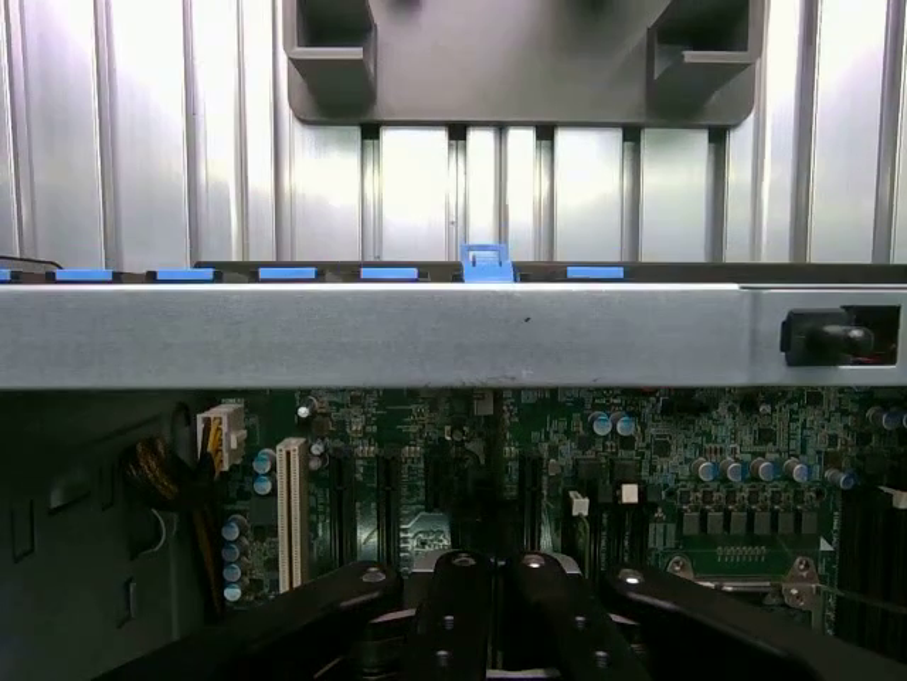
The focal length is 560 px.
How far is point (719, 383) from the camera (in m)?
0.091
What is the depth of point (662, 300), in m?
0.090
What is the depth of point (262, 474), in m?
0.240
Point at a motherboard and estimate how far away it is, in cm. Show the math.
Location: (713, 485)
Endpoints: (221, 498), (839, 509)
Apparent span = √((839 − 221)² + (509 − 498)²) = 618 px
Actual span ≈ 27.5 cm
Depth = focal length × actual span ÷ apparent span = 560 × 27.5 ÷ 618 = 24.9 cm
